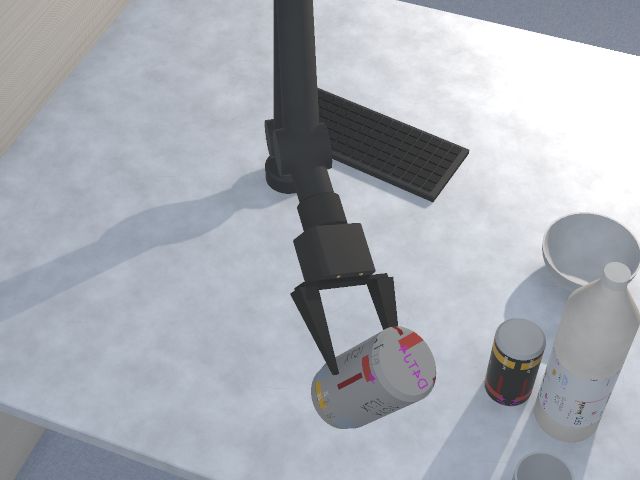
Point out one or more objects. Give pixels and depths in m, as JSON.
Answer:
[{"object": "bottle", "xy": [587, 356], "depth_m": 1.212}, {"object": "bowl", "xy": [587, 248], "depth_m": 1.566}]

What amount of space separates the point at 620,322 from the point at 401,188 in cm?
55.7

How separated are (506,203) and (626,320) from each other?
0.490 meters

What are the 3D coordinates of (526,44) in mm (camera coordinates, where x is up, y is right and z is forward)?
(365, 385, 1900)

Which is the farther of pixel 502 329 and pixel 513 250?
pixel 513 250

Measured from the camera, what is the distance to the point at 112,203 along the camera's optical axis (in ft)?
5.383

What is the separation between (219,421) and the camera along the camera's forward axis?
1.383 meters

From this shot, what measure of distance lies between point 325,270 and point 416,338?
0.437ft

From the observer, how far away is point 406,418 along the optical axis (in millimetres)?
1386

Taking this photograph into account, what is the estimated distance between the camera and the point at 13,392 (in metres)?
1.412

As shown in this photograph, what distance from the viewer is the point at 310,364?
1.442m

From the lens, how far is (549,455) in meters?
1.250

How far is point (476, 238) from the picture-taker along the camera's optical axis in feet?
5.228

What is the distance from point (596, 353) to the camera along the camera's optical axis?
120.2 cm

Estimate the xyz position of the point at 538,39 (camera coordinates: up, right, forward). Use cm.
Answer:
(37.6, 41.0, 191.0)

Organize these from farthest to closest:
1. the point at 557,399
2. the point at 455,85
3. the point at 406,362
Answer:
the point at 455,85, the point at 557,399, the point at 406,362

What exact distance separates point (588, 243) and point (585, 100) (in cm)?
34.9

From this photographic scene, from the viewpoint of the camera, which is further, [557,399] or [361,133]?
[361,133]
